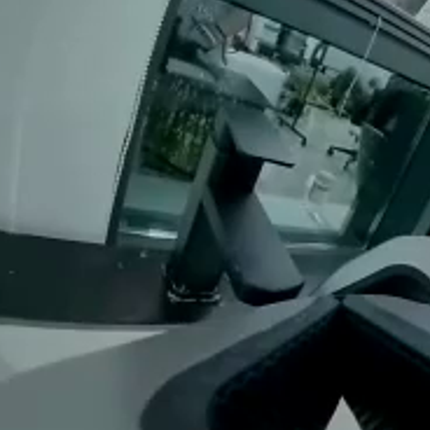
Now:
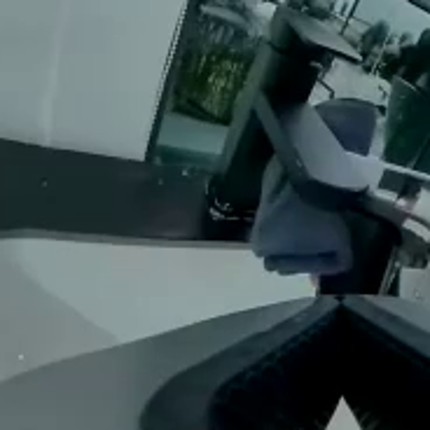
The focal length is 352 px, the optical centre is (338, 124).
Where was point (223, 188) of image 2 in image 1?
[180, 268]
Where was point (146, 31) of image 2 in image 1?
[101, 122]
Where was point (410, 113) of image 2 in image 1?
[379, 159]
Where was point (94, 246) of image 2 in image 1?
[60, 332]
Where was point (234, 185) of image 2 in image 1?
[191, 262]
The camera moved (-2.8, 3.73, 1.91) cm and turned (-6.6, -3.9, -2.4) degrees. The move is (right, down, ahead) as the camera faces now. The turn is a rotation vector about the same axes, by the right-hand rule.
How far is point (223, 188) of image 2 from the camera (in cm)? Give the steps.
Same point in image 1: (180, 268)
Lens distortion: too large to triangulate
Estimated depth ≈ 29.6 cm
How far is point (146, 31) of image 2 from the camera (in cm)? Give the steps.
Same point in image 1: (101, 122)
Lens distortion: too large to triangulate
Estimated depth ≈ 28.2 cm
